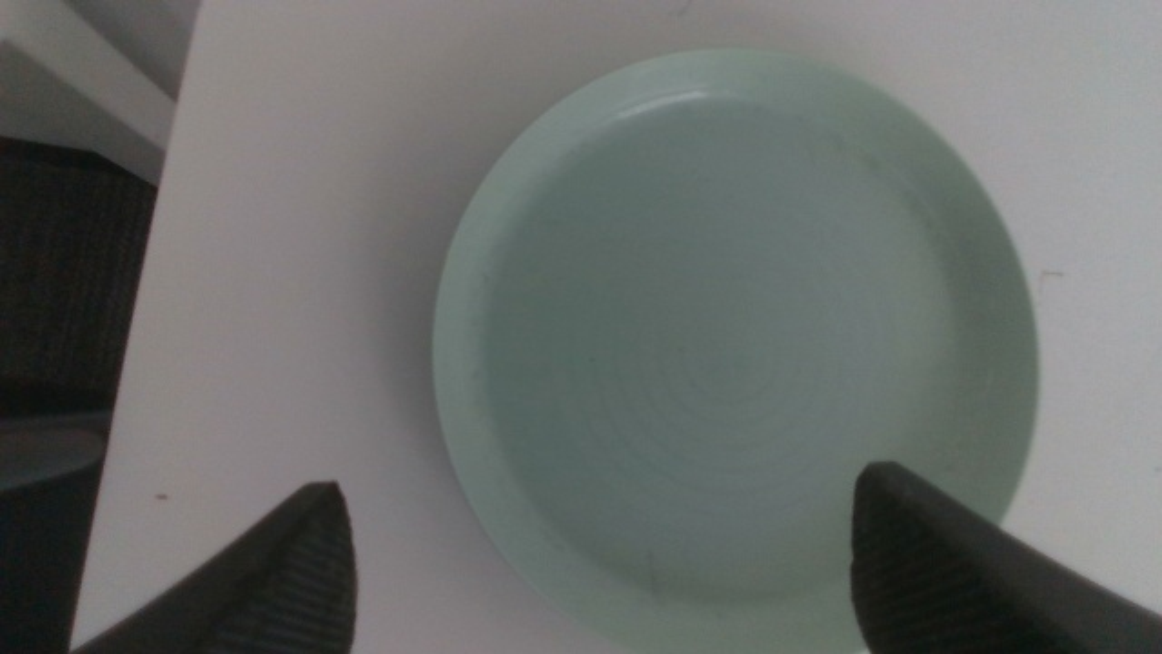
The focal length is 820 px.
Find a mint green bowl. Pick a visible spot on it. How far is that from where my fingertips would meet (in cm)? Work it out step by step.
Where the fingertips would meet: pixel (607, 541), depth ≈ 11.9 cm
Mint green bowl: pixel (738, 327), depth ≈ 27.2 cm
Ahead = object depth - fingertip depth = 27.2 - 11.9 = 15.3 cm
Right of the fingertips ≈ 4.8 cm
Down from the fingertips ≈ -3.1 cm
Straight-line distance = √(ahead² + right² + down²) = √(15.3² + 4.8² + (-3.1)²) = 16.3 cm
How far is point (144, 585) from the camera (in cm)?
24.7
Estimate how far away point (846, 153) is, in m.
0.284
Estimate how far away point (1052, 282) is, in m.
0.285
